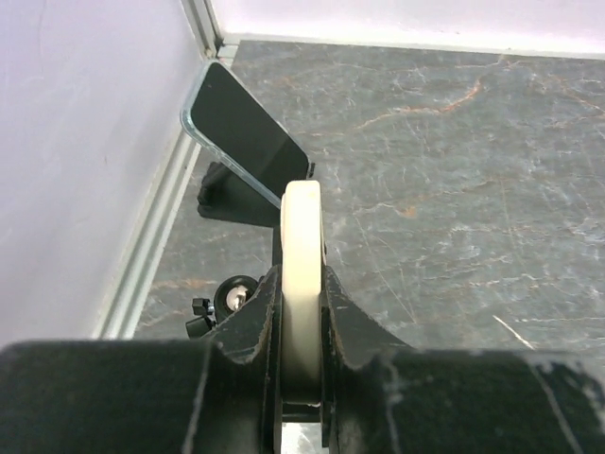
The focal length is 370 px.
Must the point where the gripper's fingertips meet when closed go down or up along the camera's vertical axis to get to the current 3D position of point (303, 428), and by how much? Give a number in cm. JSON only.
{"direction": "down", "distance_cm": 15.5}

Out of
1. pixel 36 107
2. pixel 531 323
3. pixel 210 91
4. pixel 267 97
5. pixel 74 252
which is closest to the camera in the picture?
pixel 210 91

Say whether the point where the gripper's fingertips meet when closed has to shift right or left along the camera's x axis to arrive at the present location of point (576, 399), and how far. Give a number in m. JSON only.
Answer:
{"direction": "right", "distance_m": 0.024}

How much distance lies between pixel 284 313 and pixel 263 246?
0.949 ft

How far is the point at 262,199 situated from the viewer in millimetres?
405

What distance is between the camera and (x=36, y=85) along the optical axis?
0.315 m

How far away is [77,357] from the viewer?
0.111ft

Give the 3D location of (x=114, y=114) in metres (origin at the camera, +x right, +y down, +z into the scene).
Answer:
(-0.219, -0.128, 0.415)

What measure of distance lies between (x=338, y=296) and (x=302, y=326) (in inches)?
0.56

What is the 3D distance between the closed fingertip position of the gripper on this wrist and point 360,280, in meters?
0.235

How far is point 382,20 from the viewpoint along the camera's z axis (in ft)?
1.727

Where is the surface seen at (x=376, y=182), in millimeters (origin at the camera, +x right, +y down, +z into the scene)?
(79, -53, 425)

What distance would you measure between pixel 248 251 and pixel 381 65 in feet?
1.047

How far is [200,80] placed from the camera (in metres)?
0.287

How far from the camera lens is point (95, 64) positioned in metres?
0.377

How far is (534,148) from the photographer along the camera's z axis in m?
0.431

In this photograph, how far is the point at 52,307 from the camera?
0.361 meters

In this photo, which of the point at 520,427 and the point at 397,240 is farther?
the point at 397,240

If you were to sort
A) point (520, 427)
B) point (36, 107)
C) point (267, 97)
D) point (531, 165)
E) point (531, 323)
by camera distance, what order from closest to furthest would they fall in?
point (520, 427)
point (36, 107)
point (531, 323)
point (531, 165)
point (267, 97)

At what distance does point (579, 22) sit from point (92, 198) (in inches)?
25.27

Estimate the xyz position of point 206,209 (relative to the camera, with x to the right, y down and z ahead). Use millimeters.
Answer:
(-114, -21, 415)

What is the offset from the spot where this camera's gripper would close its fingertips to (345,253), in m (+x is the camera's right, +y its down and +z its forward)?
(0.041, 0.008, 0.239)

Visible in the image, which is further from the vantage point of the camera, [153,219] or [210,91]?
[153,219]

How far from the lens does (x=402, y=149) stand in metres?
0.443

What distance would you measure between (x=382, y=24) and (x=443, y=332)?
1.423 ft

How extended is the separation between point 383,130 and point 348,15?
0.201m

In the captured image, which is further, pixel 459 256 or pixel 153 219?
pixel 153 219
